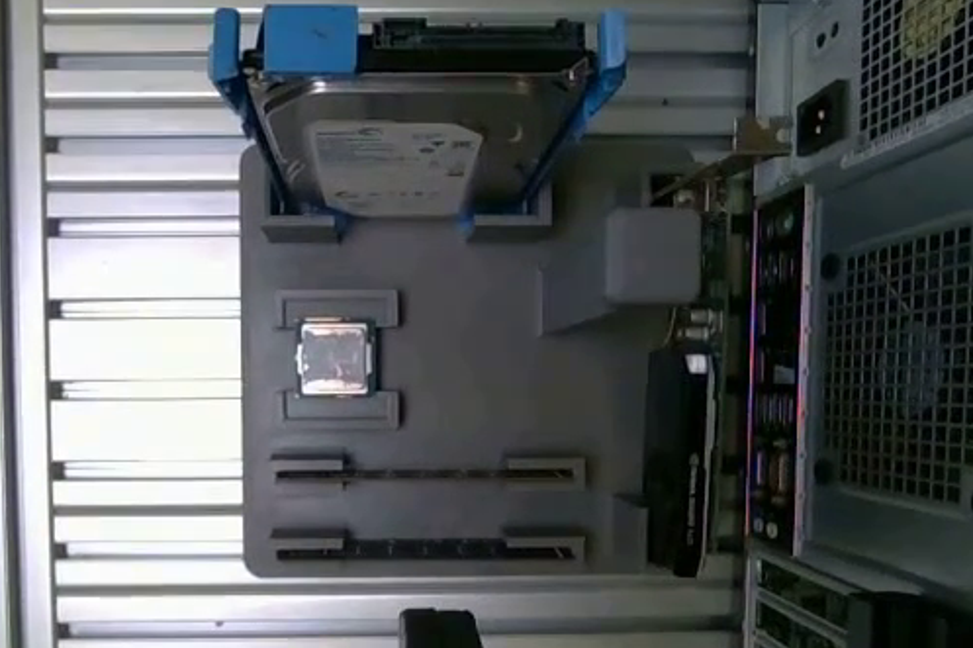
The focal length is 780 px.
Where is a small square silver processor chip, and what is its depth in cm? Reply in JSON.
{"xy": [335, 347], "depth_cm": 35.6}
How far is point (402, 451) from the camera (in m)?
0.369
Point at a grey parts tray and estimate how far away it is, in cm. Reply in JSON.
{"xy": [488, 455], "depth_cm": 37.0}
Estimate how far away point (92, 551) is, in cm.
37.9
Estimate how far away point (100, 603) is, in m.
0.380
